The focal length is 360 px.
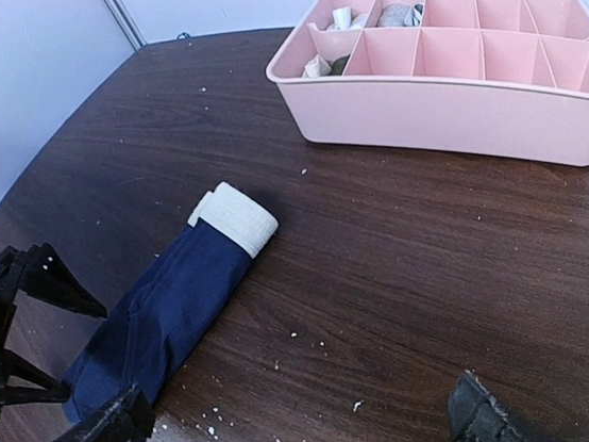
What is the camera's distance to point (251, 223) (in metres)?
0.28

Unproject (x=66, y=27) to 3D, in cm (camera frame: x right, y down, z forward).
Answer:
(-50.6, -42.7, 60.7)

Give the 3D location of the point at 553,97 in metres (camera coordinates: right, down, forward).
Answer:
(0.181, -0.086, 0.197)

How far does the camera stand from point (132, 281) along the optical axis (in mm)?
316

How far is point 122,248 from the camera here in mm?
346

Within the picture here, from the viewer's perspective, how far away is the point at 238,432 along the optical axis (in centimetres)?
21.2

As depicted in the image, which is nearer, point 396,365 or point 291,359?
point 396,365

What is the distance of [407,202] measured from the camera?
278 mm

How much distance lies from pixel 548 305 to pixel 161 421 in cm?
28.8

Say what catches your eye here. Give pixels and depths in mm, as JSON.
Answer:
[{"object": "grey cloth roll", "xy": [403, 14], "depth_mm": 368}]

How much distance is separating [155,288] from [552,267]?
304 millimetres

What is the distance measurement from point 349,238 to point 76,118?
623mm

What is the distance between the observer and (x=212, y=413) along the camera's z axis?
22.4 centimetres

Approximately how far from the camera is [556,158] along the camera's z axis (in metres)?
0.24

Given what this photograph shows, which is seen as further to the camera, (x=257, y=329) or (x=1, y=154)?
(x=1, y=154)

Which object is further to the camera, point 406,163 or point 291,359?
point 406,163

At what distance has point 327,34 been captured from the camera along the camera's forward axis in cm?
34.3

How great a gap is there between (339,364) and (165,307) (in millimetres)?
138
